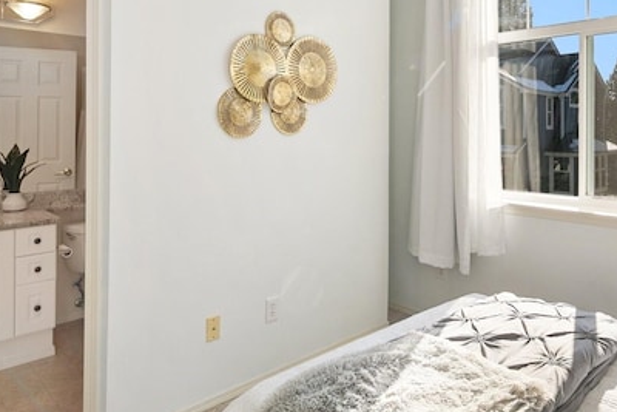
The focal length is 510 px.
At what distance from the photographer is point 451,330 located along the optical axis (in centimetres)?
150

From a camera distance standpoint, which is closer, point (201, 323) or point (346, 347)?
point (346, 347)

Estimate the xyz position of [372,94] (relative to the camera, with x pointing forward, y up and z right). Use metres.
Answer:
(3.02, 0.66, 0.39)

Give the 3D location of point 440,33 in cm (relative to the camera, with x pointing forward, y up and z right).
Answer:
(290, 100, 77)

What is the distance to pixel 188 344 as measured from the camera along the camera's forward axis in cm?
229

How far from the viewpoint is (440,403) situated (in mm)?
1097

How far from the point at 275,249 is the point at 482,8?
1.71 meters

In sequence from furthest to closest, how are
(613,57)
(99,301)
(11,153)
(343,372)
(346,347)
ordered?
1. (11,153)
2. (613,57)
3. (99,301)
4. (346,347)
5. (343,372)

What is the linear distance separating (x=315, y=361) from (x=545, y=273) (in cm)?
179

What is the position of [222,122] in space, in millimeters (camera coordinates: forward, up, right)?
(2309, 371, -374)

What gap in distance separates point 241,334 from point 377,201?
1.16 metres

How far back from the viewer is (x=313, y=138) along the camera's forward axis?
2.72m

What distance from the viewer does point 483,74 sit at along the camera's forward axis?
8.90 feet

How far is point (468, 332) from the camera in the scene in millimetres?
1475

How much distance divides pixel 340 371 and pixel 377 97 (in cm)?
212

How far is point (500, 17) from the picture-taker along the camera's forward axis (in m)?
2.86

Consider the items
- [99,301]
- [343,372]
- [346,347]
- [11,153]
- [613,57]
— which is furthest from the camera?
[11,153]

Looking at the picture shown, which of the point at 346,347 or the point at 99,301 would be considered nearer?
the point at 346,347

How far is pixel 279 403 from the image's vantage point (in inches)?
45.6

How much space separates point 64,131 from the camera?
3.53 metres

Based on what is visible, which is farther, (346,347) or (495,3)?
(495,3)

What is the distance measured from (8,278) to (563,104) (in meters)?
3.17

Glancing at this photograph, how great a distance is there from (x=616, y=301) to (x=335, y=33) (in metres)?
1.99
